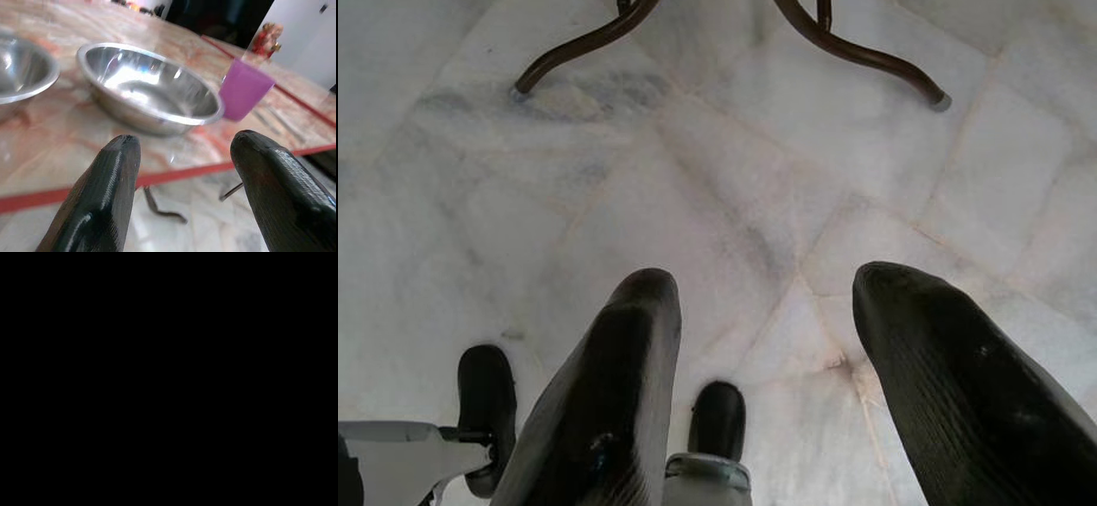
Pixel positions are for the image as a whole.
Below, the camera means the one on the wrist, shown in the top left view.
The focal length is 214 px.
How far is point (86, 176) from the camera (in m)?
0.065
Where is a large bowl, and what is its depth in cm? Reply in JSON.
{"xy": [149, 86], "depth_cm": 28.1}
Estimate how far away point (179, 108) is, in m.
0.274
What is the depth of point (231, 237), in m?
1.049
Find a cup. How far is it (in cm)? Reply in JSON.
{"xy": [244, 89], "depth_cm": 30.1}
